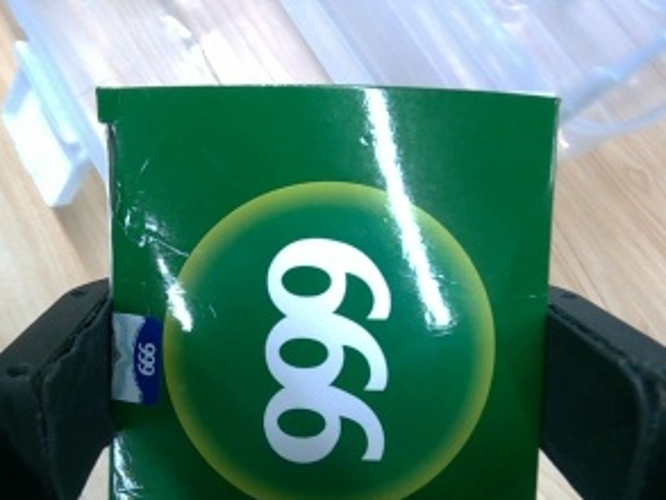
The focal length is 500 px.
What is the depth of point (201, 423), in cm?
8.3
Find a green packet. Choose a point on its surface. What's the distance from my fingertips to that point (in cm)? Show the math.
Where the fingertips would meet: pixel (308, 301), depth ≈ 11.2 cm
Green packet: pixel (333, 221), depth ≈ 7.9 cm
Forward = object depth - fingertip depth = 7.9 - 11.2 = -3.3 cm
Right of the fingertips ≈ 0.1 cm
Down from the fingertips ≈ -1.5 cm
Total distance = √(forward² + right² + down²) = √((-3.3)² + 0.1² + (-1.5)²) = 3.6 cm
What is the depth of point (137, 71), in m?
0.344
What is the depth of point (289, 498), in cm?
8.3
